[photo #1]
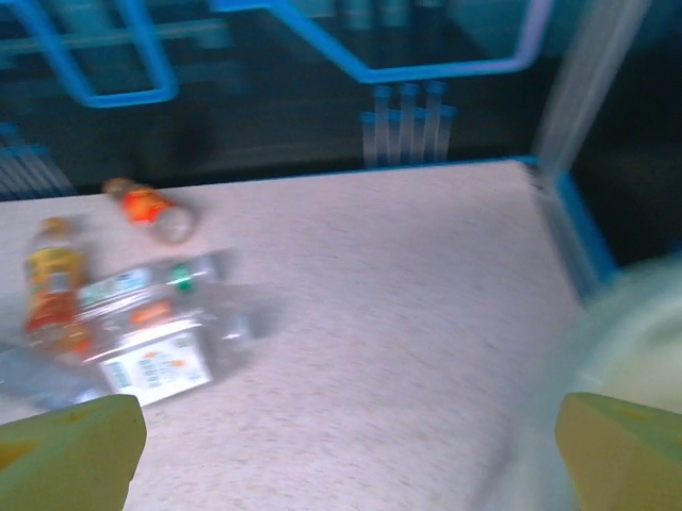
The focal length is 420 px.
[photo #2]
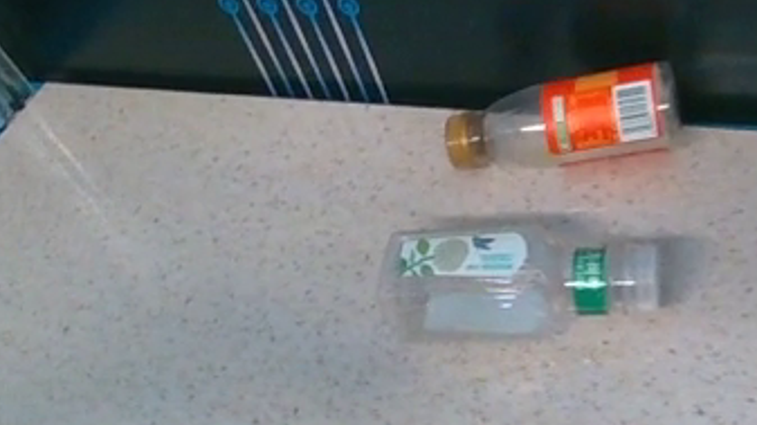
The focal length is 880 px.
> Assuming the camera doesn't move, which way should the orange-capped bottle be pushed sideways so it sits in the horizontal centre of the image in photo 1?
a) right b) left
a
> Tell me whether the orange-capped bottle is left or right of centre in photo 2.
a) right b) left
a
